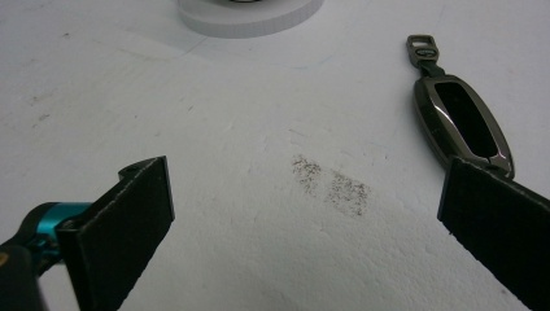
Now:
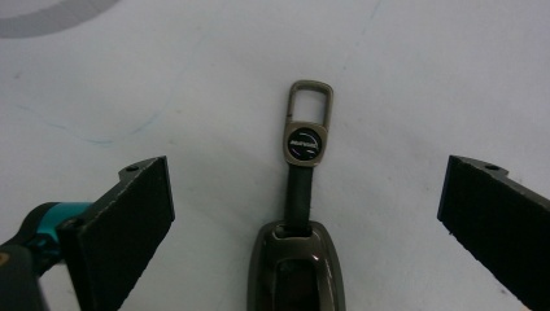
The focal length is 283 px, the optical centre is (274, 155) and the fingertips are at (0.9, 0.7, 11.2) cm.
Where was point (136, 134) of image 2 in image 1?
[321, 64]
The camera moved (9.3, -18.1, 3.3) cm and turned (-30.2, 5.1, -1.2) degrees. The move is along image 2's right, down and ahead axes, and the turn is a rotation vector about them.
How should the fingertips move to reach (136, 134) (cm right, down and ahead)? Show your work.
Same point in image 1: (321, 64)
Lens distortion: small
Without the rotation = (321, 64) rotated by (30.2, -5.1, 1.2) degrees = (314, -155)
Parallax in y = -155 - 134 = -289 px
Pixels from centre = -155 - 155 = -310 px
Depth = (focal length * move down - pixels from centre * move ahead) / parallax = (283 * (-18.1) - (-310) * 3.3) / (-289) = (-5122.3 - (-1023)) / (-289) = -4099.3 / (-289) = 14.2 cm
Right of the camera = (x - centre x) * depth / focal length = (136 - 274) * 14.2 / 283 = -6.9 cm
Down from the camera = (y - centre y) * depth / focal length = (134 - 155) * 14.2 / 283 = -1.1 cm
Offset = (right, down, depth) - fingertips = (-6.9, -1.1, 14.2) - (0.9, 0.7, 11.2) = (-7.8, -1.8, 3.0) cm
Would closing now pinch that exact spot? no
